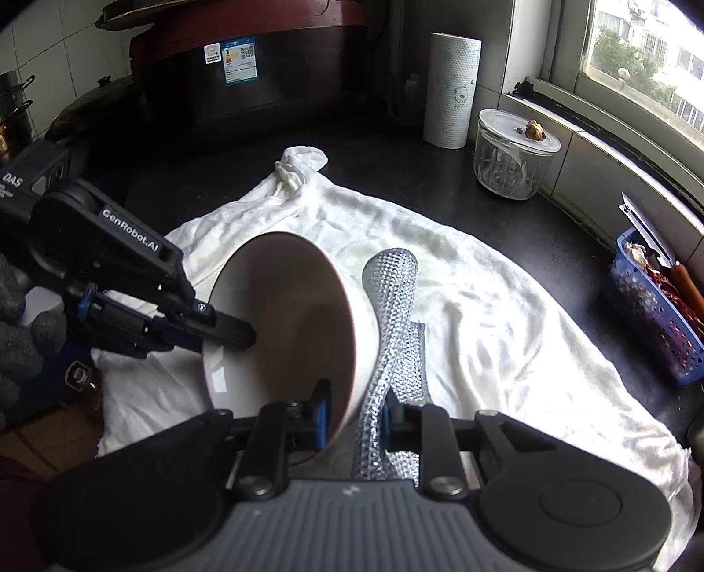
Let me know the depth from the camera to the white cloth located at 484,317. Looks like 8.9 inches.
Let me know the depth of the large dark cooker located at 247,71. Looks like 12.5 inches.
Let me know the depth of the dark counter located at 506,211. Looks like 12.5 inches.
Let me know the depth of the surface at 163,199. Looks like 13.1 inches.
